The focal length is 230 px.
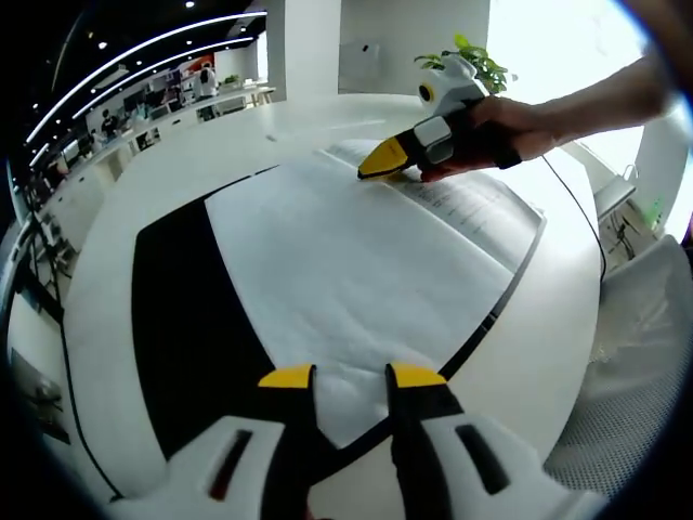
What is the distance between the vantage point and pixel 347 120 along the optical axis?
1.604 feet

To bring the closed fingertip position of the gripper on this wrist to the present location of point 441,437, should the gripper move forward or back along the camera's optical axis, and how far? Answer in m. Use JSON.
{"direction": "back", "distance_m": 0.068}

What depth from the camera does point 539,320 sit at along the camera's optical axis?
0.14 meters

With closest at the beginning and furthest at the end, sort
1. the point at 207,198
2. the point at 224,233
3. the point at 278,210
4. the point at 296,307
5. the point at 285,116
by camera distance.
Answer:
the point at 296,307 < the point at 224,233 < the point at 278,210 < the point at 207,198 < the point at 285,116

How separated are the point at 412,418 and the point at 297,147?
394mm

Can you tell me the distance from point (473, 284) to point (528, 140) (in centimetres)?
17.6

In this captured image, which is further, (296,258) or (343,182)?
(343,182)

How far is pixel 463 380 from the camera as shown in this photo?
116 mm

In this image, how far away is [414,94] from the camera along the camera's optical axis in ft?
7.06

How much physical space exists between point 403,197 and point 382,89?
10.307 ft

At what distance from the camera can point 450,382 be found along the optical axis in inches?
4.55

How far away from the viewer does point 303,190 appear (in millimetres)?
242

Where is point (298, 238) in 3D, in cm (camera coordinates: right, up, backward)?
(-4.4, 1.8, -19.1)

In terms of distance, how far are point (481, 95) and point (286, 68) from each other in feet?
8.88

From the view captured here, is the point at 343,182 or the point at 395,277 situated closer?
the point at 395,277

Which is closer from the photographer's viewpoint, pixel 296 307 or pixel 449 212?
pixel 296 307

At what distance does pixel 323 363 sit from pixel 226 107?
4425 millimetres

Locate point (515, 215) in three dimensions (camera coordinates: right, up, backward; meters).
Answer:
(0.205, 0.055, -0.224)

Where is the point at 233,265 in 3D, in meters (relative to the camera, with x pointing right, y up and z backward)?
(-0.096, -0.005, -0.171)

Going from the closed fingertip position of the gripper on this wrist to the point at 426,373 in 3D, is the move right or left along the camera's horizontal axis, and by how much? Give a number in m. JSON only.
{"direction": "right", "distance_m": 0.031}

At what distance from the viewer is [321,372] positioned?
0.12m

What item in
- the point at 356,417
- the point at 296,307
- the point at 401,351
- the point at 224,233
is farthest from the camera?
the point at 224,233

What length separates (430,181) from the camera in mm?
246

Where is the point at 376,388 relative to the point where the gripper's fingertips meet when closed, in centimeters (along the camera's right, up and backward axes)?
(1.1, -1.4, 0.3)

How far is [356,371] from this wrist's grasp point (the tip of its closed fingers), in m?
0.007

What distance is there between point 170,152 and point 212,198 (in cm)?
43.7

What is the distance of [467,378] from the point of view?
116mm
